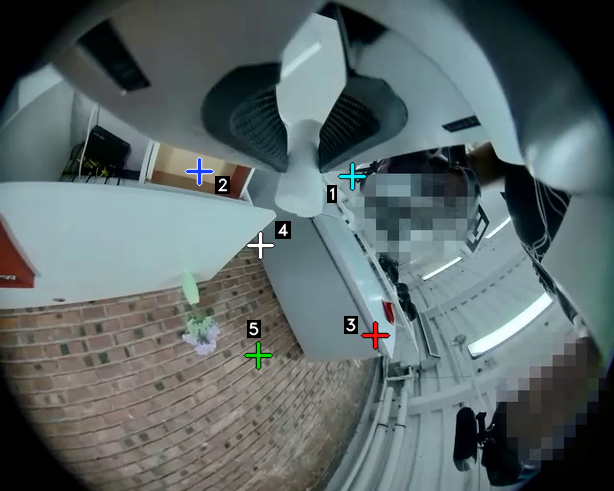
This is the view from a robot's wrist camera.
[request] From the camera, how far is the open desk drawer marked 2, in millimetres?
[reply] ~409 millimeters.
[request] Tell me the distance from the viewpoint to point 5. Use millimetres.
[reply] ~746 millimeters.
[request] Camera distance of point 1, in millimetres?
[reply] ~2133 millimeters.
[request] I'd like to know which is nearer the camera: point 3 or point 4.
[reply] Point 3.
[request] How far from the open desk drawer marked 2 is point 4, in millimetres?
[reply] ~735 millimeters.
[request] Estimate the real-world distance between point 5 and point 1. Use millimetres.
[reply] ~2482 millimeters.
